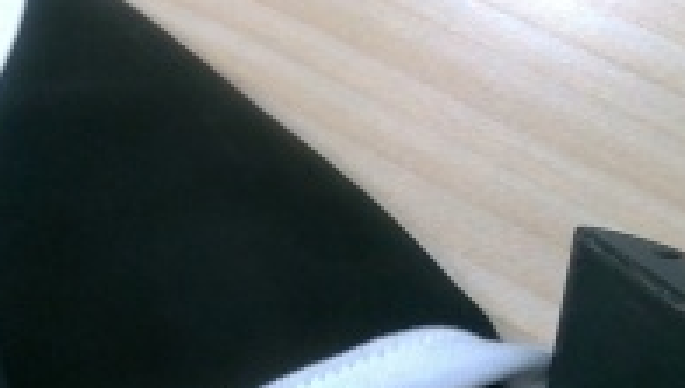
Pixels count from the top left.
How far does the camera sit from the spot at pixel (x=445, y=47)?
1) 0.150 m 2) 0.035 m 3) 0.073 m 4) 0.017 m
1
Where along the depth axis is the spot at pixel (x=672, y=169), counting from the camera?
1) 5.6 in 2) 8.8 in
1
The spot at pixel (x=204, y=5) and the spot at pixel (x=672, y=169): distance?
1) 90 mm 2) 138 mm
1
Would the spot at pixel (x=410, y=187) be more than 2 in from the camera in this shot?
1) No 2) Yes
2
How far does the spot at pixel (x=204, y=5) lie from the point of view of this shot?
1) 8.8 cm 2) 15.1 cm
2
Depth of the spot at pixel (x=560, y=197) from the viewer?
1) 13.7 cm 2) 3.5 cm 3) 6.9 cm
1
